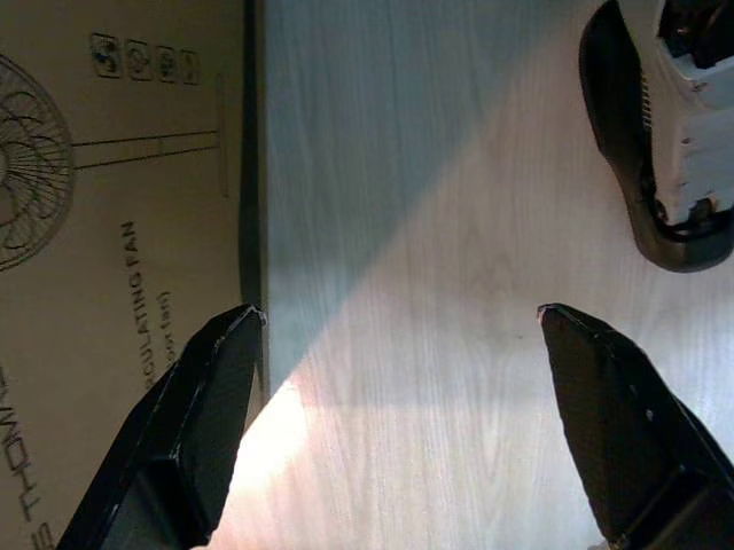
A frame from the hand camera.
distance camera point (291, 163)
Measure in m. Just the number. 0.400
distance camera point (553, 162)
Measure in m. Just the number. 0.363
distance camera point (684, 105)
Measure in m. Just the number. 0.218
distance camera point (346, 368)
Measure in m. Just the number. 0.467
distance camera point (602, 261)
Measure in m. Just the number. 0.383
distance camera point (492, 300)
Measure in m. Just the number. 0.417
